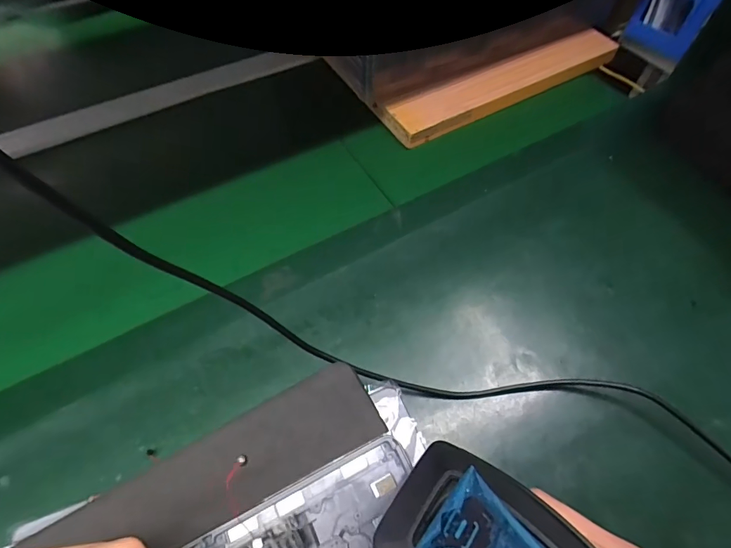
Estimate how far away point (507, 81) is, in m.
0.509
